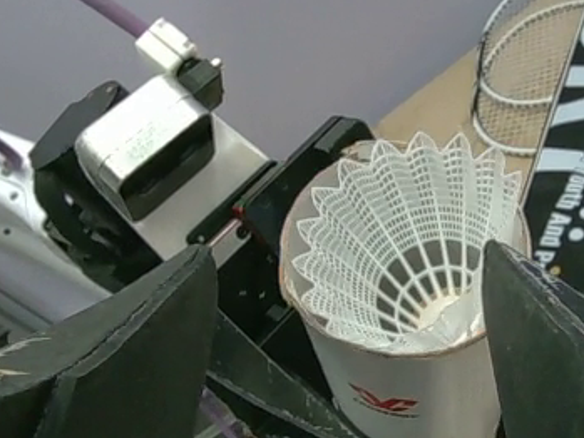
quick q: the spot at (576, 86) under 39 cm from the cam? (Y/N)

N

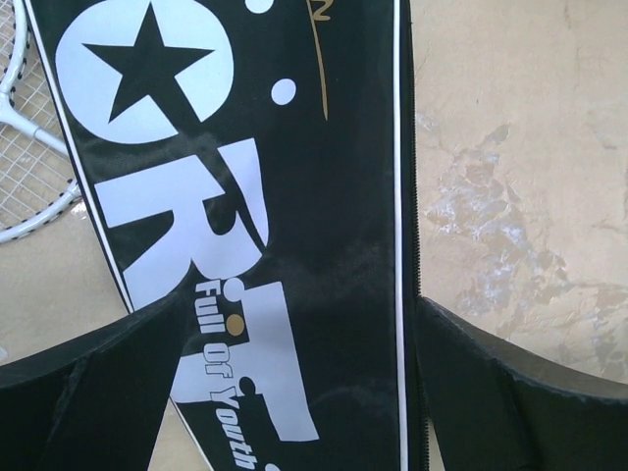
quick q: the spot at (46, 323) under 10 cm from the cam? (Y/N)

N

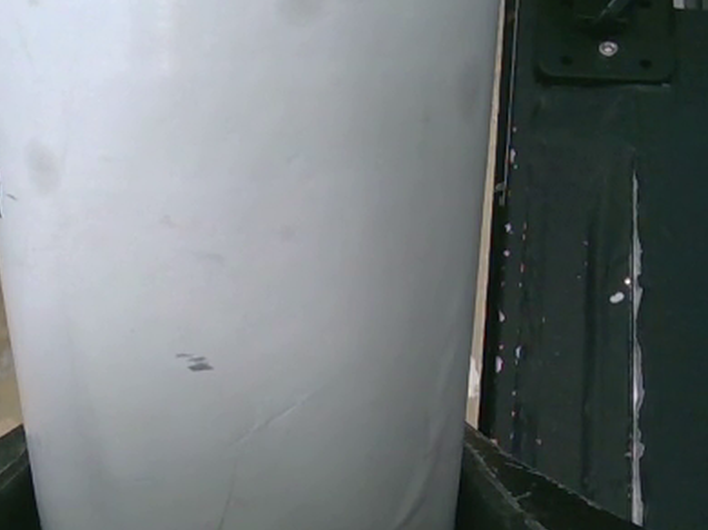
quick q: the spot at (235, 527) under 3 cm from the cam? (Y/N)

N

